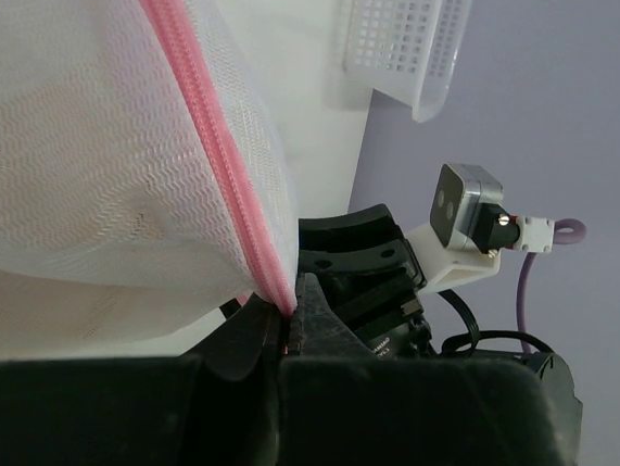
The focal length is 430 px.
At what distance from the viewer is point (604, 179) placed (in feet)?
2.035

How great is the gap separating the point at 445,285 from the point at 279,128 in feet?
0.790

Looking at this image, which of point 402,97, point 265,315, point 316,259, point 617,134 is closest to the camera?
point 265,315

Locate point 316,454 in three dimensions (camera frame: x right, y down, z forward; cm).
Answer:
(0.0, 1.5, 2.9)

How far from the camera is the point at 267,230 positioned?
112 mm

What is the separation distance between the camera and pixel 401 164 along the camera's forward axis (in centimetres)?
73.1

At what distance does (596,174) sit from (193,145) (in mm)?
688

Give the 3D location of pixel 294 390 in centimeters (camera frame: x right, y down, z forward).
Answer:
(-0.1, 1.2, 3.2)

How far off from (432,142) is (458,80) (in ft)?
0.337

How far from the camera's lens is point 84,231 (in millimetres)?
134

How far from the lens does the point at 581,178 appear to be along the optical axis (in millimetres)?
633

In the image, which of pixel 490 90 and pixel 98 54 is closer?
pixel 98 54

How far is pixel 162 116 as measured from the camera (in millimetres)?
113

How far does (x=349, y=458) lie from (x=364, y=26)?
52.6 centimetres

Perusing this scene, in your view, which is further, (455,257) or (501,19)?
(501,19)

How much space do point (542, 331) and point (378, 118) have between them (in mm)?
446

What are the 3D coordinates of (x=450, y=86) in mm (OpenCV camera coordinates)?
(223, -234, 675)

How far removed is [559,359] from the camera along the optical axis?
225 millimetres

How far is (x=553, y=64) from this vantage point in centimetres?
61.8

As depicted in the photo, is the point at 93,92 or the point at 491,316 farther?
the point at 491,316

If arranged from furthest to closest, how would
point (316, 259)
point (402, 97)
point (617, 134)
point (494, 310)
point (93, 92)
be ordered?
1. point (494, 310)
2. point (617, 134)
3. point (402, 97)
4. point (316, 259)
5. point (93, 92)

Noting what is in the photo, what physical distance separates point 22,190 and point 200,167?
0.211 ft

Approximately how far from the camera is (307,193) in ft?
1.740
